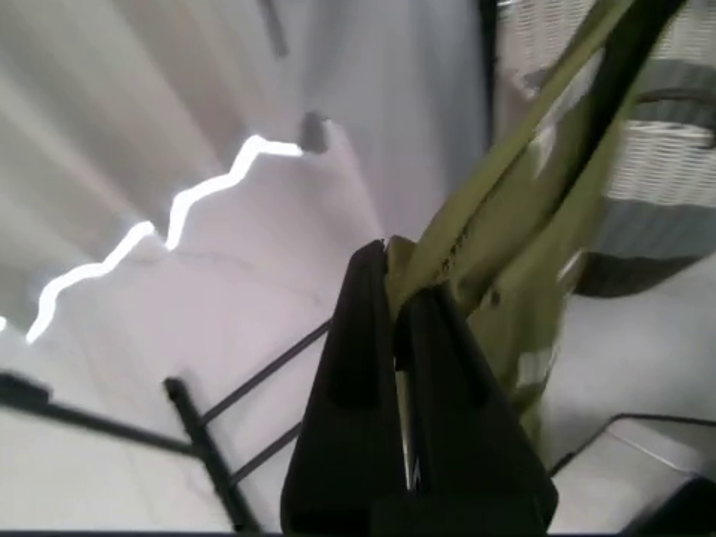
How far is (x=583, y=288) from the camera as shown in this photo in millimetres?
960

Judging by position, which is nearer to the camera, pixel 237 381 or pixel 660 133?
pixel 660 133

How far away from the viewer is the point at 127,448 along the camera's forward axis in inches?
40.11

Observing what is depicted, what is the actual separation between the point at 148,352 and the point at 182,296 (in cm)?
15.5

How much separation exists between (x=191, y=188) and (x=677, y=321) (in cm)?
116.3

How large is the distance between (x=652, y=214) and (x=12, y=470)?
53.25 inches

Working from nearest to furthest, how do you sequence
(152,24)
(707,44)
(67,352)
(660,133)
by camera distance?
(660,133), (707,44), (152,24), (67,352)

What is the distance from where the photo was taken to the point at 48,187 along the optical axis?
1.06m

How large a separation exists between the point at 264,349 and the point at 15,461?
0.61m

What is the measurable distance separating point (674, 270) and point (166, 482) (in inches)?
41.43

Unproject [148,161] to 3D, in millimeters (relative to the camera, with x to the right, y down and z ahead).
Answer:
(-517, -262, 1180)

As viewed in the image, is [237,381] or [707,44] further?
[237,381]

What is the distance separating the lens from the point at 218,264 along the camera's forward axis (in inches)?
47.43

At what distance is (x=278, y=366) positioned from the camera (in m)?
1.04

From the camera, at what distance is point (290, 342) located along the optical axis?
3.496 ft

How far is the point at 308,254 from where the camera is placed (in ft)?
3.83

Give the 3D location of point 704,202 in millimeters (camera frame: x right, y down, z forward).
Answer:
(485, -93, 689)

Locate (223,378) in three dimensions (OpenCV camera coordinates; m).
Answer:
(-0.298, 0.242, 1.057)

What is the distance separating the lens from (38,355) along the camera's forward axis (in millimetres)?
1181

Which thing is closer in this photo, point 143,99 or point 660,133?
point 660,133

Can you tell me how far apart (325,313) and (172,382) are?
0.36 meters

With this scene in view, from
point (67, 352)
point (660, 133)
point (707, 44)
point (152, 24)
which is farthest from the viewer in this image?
point (67, 352)

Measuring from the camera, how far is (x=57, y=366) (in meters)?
1.16
